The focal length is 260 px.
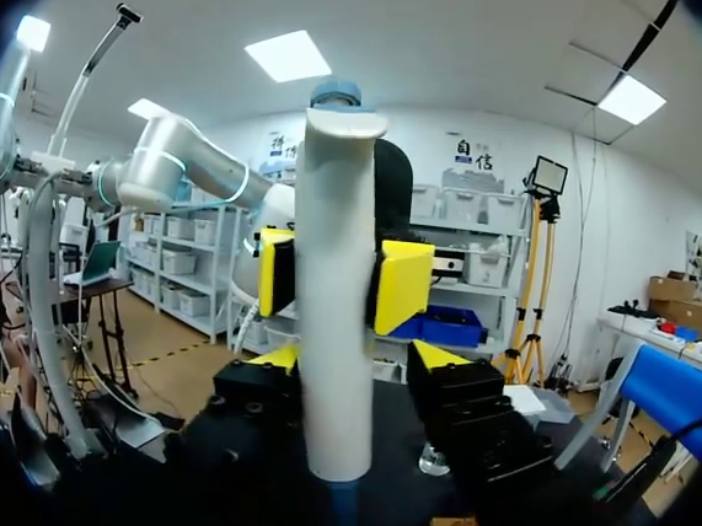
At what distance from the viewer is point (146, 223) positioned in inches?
108.94

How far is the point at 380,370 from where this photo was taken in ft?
5.795

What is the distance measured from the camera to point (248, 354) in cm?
220.2

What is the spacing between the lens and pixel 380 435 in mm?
420

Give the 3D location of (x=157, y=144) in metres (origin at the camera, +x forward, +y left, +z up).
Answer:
(0.330, 0.348, 0.203)

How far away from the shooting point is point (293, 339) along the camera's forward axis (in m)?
1.991

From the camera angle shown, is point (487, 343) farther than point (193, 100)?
No

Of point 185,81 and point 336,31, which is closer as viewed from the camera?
point 336,31

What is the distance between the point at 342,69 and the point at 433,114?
99.4 centimetres

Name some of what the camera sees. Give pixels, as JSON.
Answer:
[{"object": "pipette", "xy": [335, 332]}]

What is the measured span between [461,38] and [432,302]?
2.164m

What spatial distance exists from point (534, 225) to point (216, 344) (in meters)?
2.871

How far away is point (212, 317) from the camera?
2.241m

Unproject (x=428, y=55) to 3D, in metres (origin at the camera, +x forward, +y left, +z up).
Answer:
(1.434, -0.573, 1.561)

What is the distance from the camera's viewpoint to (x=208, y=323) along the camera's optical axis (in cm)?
243.4

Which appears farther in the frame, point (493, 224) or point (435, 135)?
point (435, 135)

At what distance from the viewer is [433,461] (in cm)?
29.9

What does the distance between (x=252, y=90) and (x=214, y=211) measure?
4.949 feet
